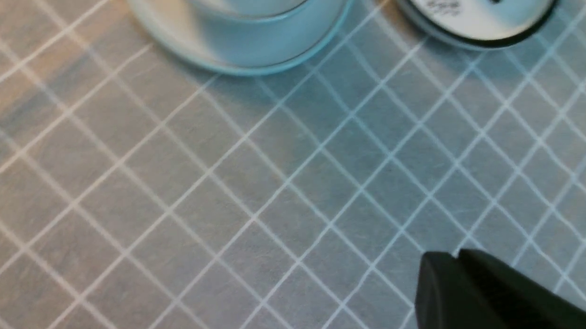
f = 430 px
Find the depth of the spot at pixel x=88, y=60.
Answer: Roughly 31 centimeters.
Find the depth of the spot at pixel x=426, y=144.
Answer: Roughly 37 centimeters.
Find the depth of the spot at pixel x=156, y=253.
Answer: Roughly 30 centimeters.
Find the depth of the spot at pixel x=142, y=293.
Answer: Roughly 30 centimeters.
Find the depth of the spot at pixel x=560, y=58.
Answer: Roughly 41 centimeters.
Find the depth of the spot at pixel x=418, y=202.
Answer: Roughly 36 centimeters.
